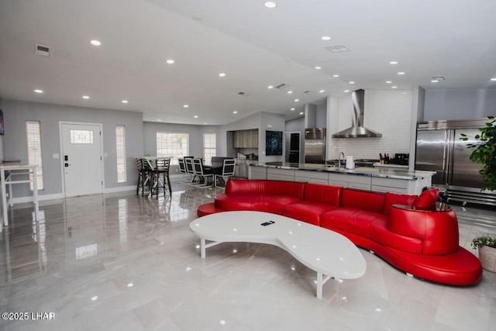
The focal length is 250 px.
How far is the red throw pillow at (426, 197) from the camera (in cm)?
282.8
